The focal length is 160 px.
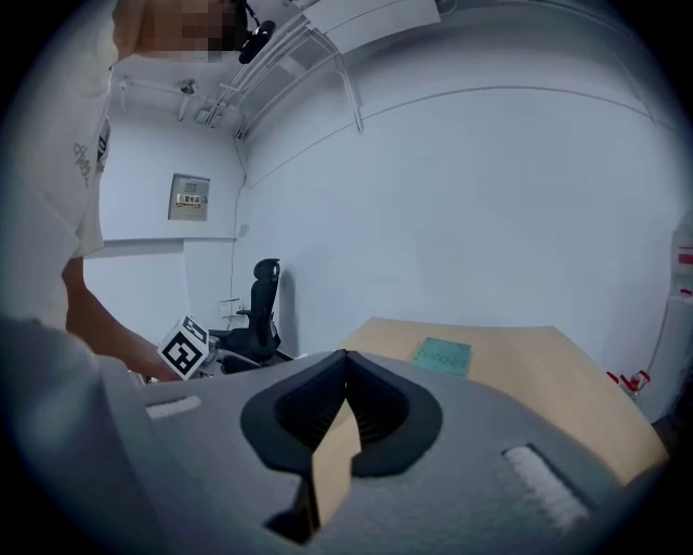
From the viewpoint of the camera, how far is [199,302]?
57.73 inches

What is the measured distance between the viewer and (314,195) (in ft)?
3.823

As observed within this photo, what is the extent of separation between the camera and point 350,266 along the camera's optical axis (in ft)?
3.466

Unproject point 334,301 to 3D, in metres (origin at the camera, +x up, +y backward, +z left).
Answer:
(-0.203, -1.154, 0.097)

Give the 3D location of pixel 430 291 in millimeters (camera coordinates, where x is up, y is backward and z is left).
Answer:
(-93, -804, -432)

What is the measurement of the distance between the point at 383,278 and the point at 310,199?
0.813 meters

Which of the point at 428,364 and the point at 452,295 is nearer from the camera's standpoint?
the point at 428,364

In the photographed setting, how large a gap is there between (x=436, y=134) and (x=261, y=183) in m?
1.689

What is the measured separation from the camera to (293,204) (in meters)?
1.293

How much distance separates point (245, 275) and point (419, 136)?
2093mm

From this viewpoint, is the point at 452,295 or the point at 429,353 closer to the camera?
the point at 429,353

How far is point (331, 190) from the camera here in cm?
107.9

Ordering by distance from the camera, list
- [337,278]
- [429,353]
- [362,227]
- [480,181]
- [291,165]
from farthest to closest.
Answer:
[291,165] > [337,278] > [362,227] > [480,181] > [429,353]

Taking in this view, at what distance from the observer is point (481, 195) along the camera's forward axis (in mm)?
622

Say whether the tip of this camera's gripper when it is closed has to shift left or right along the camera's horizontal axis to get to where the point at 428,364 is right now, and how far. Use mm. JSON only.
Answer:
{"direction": "right", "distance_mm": 238}

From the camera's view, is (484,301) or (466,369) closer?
(466,369)

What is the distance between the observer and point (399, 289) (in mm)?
897

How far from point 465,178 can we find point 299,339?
168.0 centimetres

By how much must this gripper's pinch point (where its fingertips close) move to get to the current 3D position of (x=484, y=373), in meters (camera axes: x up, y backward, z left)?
(-0.238, -0.245, -0.404)

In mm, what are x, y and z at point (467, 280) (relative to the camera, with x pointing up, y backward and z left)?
(-34, -702, -583)

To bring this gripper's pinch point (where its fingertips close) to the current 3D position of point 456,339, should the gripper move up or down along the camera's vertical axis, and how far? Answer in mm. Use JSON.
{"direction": "down", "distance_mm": 218}

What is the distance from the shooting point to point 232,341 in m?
1.016

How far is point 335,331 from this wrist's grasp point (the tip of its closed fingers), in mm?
1138

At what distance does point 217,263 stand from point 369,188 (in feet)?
6.029

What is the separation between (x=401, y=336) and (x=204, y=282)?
6.679ft

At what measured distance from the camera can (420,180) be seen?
771 mm

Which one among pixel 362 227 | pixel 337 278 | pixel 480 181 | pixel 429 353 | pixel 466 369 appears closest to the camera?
pixel 466 369
